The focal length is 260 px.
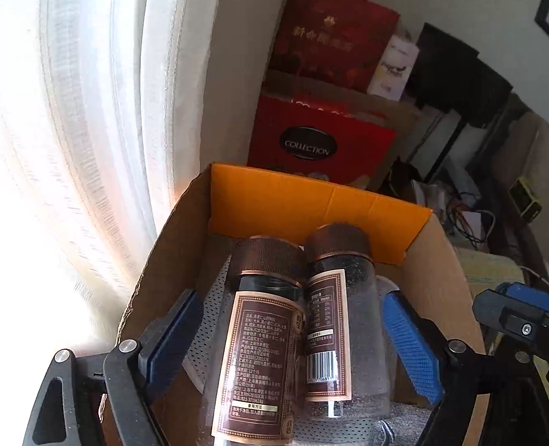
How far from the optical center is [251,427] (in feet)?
0.369

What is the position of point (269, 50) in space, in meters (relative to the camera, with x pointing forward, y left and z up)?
(0.311, 0.011, 0.247)

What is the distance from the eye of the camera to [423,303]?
0.230 m

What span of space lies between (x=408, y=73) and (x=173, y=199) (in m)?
0.590

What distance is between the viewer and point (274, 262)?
0.185 m

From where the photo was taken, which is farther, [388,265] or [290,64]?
[290,64]

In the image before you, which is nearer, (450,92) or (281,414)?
(281,414)

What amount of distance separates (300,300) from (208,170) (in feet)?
0.452

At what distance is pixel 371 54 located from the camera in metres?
0.417

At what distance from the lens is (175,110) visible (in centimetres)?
15.0

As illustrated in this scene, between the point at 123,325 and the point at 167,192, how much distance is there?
113mm

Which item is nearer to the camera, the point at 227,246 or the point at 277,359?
the point at 277,359

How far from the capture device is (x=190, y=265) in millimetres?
229

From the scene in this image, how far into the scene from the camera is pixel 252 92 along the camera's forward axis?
30.7cm

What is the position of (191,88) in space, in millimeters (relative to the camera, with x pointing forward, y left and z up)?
(148, 56, 89)

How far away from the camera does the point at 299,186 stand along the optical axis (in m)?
0.235

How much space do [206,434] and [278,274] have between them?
12.1cm
